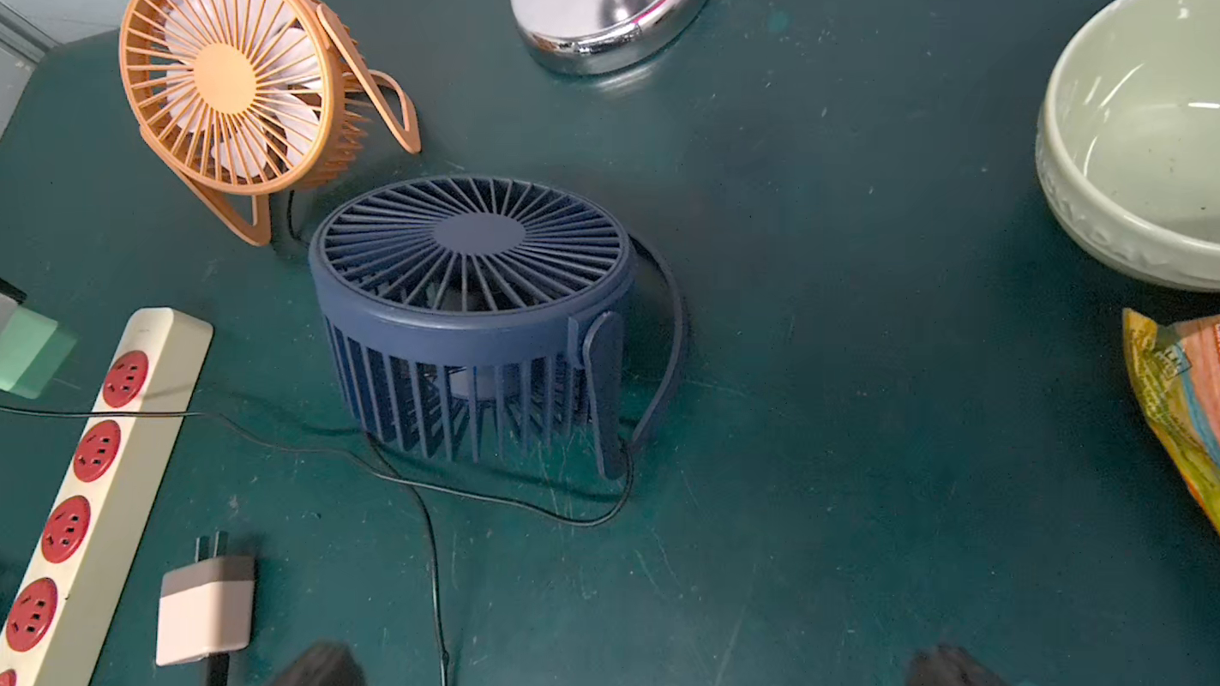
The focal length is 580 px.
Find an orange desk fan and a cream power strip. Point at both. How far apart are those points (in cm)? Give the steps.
Orange desk fan: at (240, 62), depth: about 34.7 cm
Cream power strip: at (34, 683), depth: about 32.4 cm
Gap across the image: about 35.1 cm
Depth gap = 34.7 - 32.4 = 2.3 cm
Straight-line distance = sqrt(gap across the image^2 + depth gap^2) = sqrt(35.1^2 + 2.3^2) = 35.2 cm
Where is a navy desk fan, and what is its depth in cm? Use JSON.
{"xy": [469, 276], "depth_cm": 22.0}
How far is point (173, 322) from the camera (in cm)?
39.2
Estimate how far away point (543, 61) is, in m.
0.399
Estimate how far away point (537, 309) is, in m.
0.206
